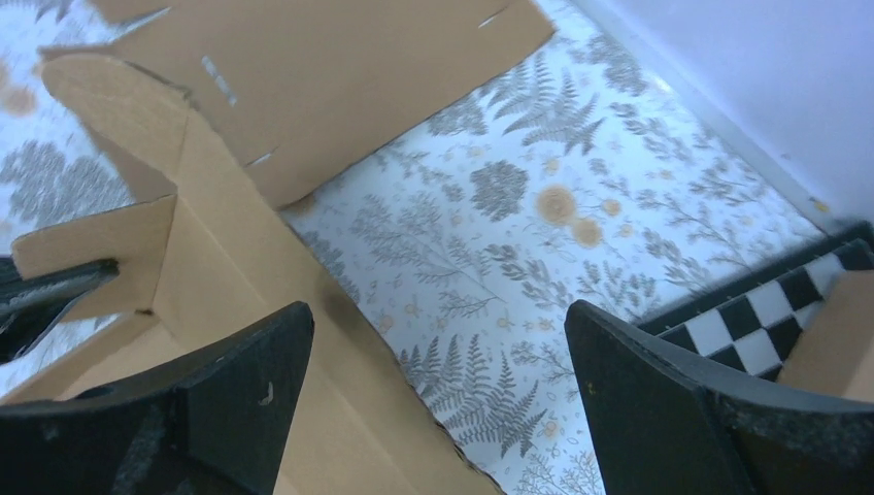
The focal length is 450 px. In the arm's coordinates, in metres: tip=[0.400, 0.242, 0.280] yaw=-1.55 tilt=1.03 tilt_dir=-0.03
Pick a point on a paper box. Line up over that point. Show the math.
Paper box: at (830, 363)
Spot straight below the gripper: (420, 315)
Gap right in the image ~ 0.353 m
Gap up in the image ~ -0.044 m
Image right, in the arm's axes = (cos(yaw), sin(yaw)) = (cos(-1.55), sin(-1.55)) = (0.021, -1.000)
Image up, in the arm's axes = (-sin(yaw), cos(yaw)) = (1.000, 0.021)
Move = gap right * image right + gap up * image up = 0.353 * (0.021, -1.000) + (-0.044) * (1.000, 0.021) = (-0.037, -0.354) m
New position = tip + move = (0.400, 0.242) + (-0.037, -0.354) = (0.363, -0.112) m
Distance to move = sqrt((-0.037)**2 + (-0.354)**2) = 0.356 m
Lined up already (within 0.02 m)? 0.356 >= 0.02, so no
